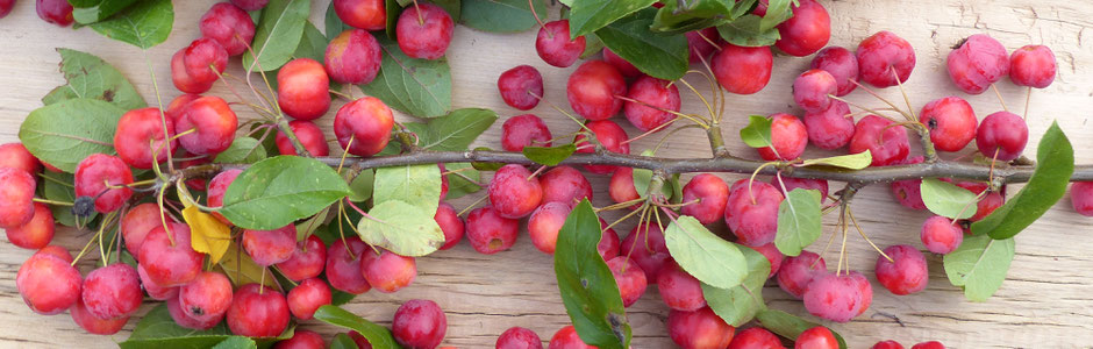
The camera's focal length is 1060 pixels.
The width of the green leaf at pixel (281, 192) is 1in.
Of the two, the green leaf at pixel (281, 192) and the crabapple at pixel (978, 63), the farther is the crabapple.
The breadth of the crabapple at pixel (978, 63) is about 1in.
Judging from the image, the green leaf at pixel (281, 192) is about 2in long.
